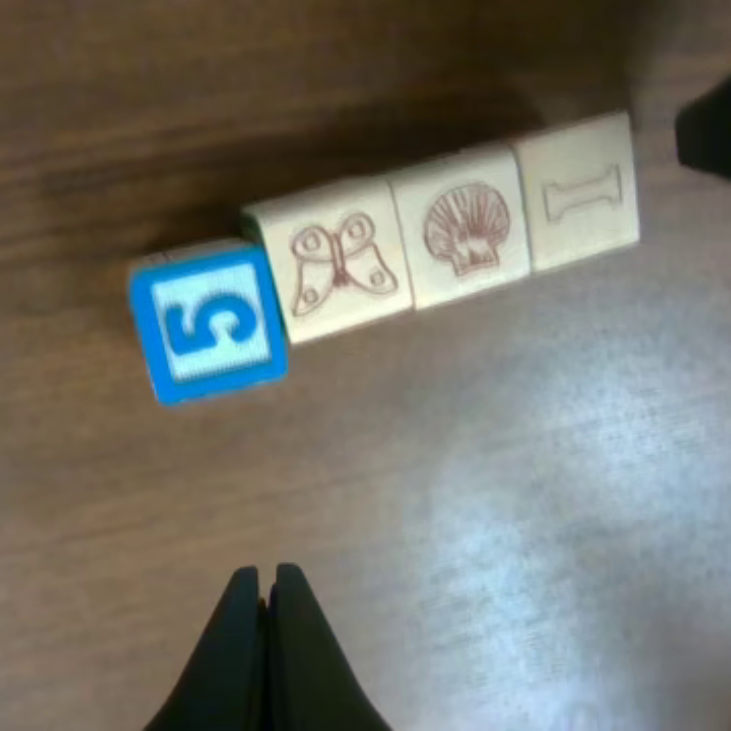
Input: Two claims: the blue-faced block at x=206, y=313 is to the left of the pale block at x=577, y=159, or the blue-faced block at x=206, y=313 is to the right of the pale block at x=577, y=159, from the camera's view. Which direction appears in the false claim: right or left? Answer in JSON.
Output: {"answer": "right"}
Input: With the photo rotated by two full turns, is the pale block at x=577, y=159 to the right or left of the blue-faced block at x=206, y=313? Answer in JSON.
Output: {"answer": "right"}
